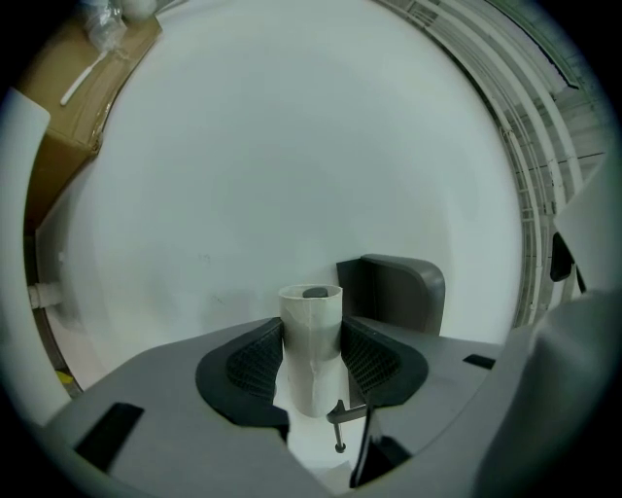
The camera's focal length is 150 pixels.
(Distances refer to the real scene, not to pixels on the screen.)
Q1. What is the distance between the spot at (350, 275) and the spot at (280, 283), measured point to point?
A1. ~7.8 centimetres

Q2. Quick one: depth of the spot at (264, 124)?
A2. ~14.6 centimetres

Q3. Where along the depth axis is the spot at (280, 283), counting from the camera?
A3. ~15.4 centimetres

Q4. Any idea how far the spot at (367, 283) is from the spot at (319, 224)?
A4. ~8.8 centimetres

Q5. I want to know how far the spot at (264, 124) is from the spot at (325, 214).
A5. ~13.7 centimetres

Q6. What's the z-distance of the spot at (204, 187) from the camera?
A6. ~13.9 centimetres

